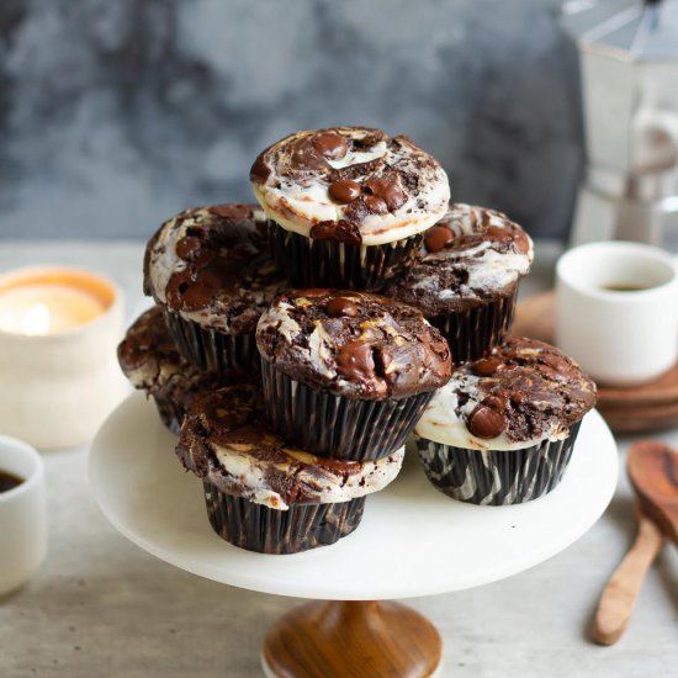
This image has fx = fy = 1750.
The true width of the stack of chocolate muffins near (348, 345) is 17.3cm.
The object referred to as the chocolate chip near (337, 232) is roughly 1.8cm long.
